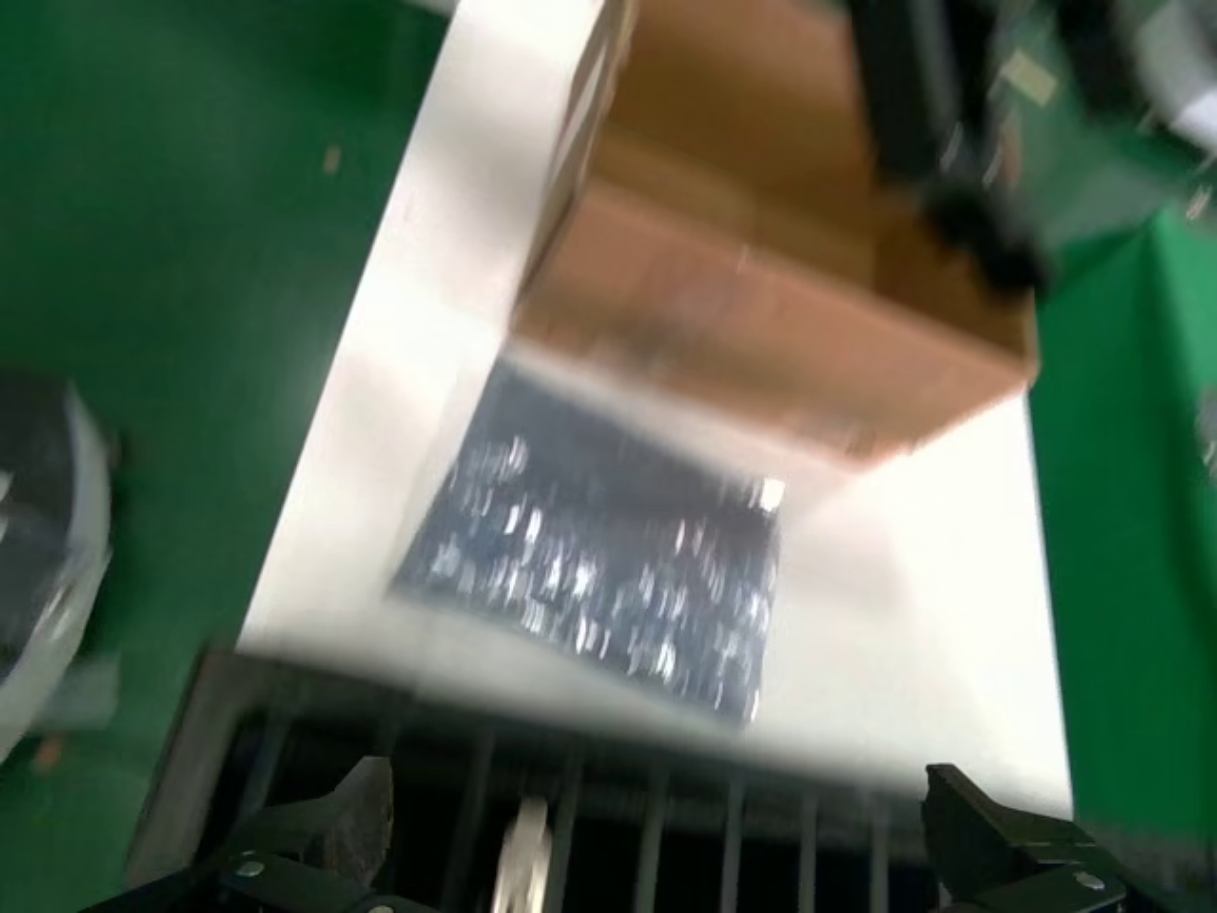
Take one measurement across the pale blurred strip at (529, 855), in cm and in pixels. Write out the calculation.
Actual size ≈ 2.1 cm
Opposite edges: (499, 852), (552, 858)
Size in pixels = sqrt((552 - 499)^2 + (858 - 852)^2) = 53 px
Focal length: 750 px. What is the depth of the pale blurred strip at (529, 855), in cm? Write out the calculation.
Depth = focal length * actual size / size in pixels = 750 * 2.1 / 53 = 29.7 cm
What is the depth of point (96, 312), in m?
1.115
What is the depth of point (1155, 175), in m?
2.539
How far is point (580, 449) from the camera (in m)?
0.505
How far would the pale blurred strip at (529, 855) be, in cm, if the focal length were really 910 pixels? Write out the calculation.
Depth = focal length * actual size / size in pixels = 910 * 2.1 / 53 = 36.1 cm
